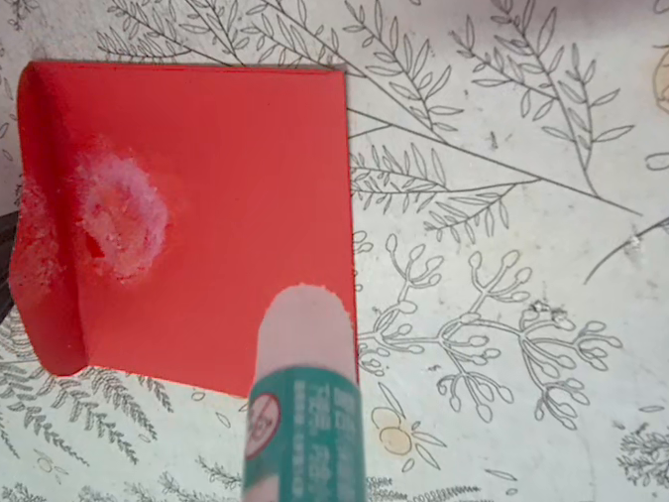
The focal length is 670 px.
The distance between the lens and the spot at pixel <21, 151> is 204 mm.
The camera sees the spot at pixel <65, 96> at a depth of 200 mm.
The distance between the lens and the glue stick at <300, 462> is 89 mm.
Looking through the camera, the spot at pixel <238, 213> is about 195 mm away.
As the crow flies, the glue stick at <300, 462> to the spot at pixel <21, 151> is 159 mm.
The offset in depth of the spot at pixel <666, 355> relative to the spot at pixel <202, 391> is -62 mm.
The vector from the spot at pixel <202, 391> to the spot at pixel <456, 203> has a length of 111 mm.
